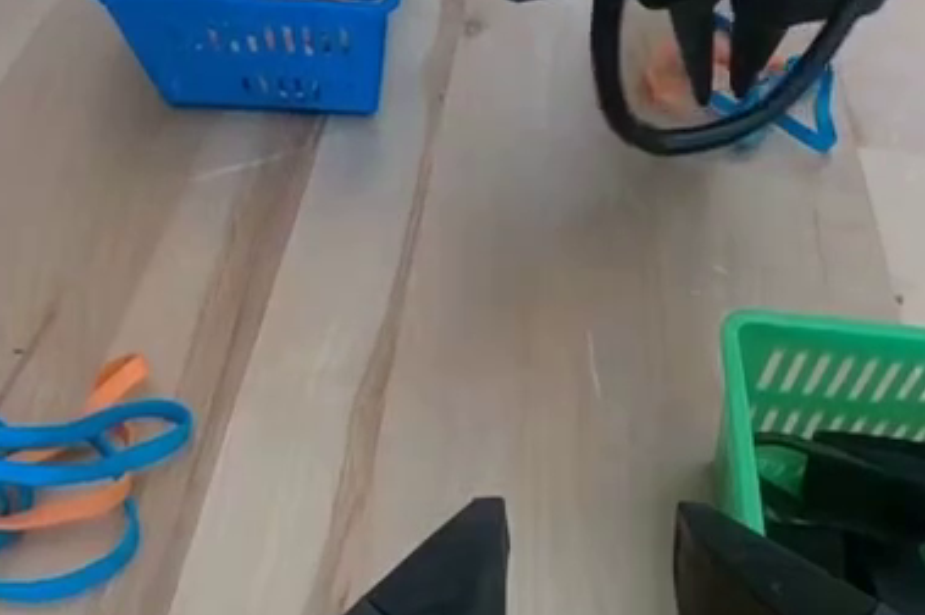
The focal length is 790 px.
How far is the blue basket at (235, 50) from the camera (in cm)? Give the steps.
Actual size ≈ 9.8 cm
Edge pixels: (123, 34), (386, 34)
Apparent size = 386 − 123 = 263 px
Depth = focal length × actual size ÷ apparent size = 790 × 9.8 ÷ 263 = 29.4 cm
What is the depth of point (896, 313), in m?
0.30
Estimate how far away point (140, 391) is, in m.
0.25
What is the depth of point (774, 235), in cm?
31.8
